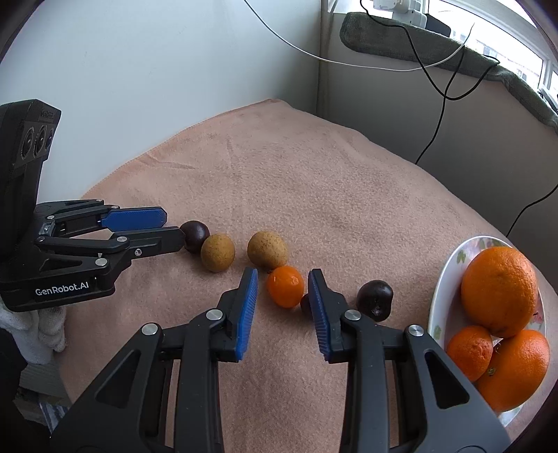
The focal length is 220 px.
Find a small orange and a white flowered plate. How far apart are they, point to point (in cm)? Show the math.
Small orange: at (285, 283), depth ~ 12.9 cm
White flowered plate: at (448, 318), depth ~ 10.3 cm
Difference across the image ~ 11.7 cm
Depth difference = 12.9 - 10.3 = 2.6 cm
Total distance = sqrt(difference across the image**2 + depth difference**2) = sqrt(11.7**2 + 2.6**2) = 12.0 cm
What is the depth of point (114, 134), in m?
0.194
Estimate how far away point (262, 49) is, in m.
0.267
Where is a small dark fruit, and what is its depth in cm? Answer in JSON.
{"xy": [375, 298], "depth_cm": 11.5}
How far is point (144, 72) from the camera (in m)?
0.174
